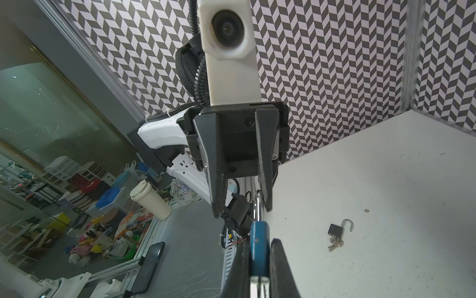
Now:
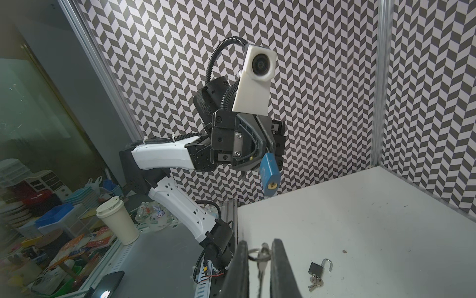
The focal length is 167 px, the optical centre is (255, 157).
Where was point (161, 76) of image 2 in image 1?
[151, 53]
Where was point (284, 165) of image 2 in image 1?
[298, 126]
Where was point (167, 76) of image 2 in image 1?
[156, 51]
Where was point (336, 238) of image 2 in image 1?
[357, 197]
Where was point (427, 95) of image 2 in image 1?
out of view
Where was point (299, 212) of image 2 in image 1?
[317, 174]
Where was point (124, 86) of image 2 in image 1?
[118, 72]
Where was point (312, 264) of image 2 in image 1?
[332, 225]
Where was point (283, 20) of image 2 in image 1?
out of view
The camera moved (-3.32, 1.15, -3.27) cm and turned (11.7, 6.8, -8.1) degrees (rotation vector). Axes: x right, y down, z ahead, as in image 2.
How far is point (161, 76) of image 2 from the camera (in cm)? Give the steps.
In image 1: (151, 53)
Lens distortion: small, but non-square pixels can throw off triangulation
Depth ≈ 60.4 cm
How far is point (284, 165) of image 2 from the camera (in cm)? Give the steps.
In image 1: (298, 126)
Lens distortion: small
Corrected for the turn = (298, 126) rotated by (-11.7, -6.8, 8.1) degrees = (278, 165)
Shift in x = 278 - 284 = -6 px, too small to triangulate
Depth ≈ 80.2 cm
